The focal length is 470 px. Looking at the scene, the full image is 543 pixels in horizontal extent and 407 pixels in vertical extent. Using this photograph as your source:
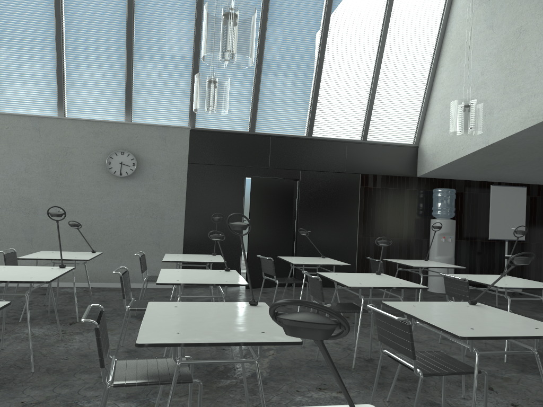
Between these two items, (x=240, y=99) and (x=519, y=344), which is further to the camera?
(x=240, y=99)

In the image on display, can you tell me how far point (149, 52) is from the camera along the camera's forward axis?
23.6 ft

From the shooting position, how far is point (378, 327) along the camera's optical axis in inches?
108

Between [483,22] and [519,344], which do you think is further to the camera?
[483,22]

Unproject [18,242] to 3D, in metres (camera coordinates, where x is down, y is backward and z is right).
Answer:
(0.57, -6.87, -3.70)

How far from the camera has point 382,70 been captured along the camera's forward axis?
25.9 feet

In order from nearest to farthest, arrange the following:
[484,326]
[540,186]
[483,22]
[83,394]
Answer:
[484,326] < [83,394] < [483,22] < [540,186]

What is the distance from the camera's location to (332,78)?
7.76 metres

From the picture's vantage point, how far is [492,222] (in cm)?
822

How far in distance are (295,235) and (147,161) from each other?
8.88 feet

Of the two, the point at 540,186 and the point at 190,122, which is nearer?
the point at 190,122

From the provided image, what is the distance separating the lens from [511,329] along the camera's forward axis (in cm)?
243

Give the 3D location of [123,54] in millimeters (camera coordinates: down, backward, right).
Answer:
(-2258, -7112, -2234)

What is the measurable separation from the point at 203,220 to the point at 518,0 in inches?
214

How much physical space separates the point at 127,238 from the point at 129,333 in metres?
2.84

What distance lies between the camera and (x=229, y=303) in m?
2.83

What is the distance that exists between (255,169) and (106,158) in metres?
2.33

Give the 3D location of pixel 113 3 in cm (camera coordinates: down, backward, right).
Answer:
(-294, -693, -233)

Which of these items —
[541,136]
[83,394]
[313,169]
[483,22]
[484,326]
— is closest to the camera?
[484,326]

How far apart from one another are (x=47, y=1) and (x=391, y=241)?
5.93m

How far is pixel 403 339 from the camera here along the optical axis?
2.48 metres

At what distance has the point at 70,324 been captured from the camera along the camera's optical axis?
15.7 feet

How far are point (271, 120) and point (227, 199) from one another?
1511mm
